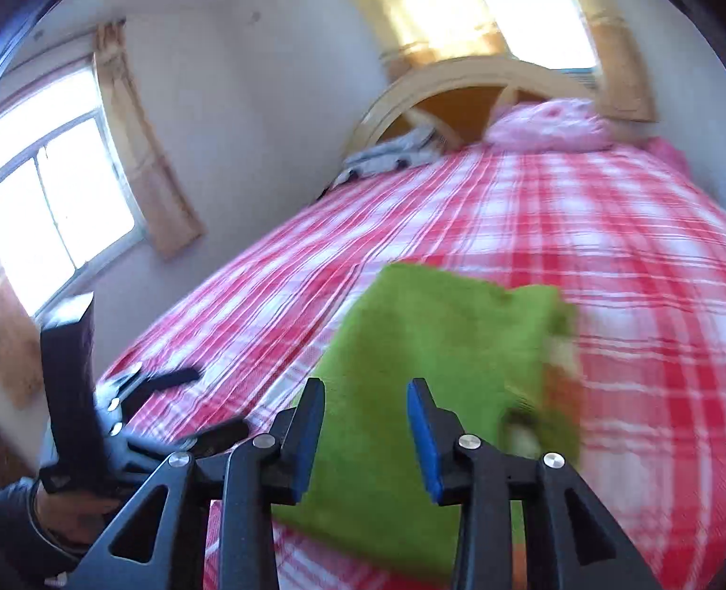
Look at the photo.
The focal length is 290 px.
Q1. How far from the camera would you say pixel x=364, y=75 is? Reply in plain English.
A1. In this image, the depth of pixel x=364, y=75 is roughly 4.9 feet.

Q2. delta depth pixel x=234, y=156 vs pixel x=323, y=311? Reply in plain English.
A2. From the camera, pixel x=234, y=156 is more distant than pixel x=323, y=311 by 4.4 feet.

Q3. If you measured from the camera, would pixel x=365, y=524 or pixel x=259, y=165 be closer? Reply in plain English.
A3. Of pixel x=365, y=524 and pixel x=259, y=165, the one in front from the camera's view is pixel x=365, y=524.

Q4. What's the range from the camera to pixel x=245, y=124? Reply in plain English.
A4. Pixel x=245, y=124 lies at roughly 6.0 feet from the camera.

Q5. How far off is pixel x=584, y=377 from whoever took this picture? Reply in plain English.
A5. The depth of pixel x=584, y=377 is 0.6 feet.

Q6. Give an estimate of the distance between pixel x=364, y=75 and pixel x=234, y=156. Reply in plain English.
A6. Between pixel x=364, y=75 and pixel x=234, y=156, the distance is 3.4 feet.

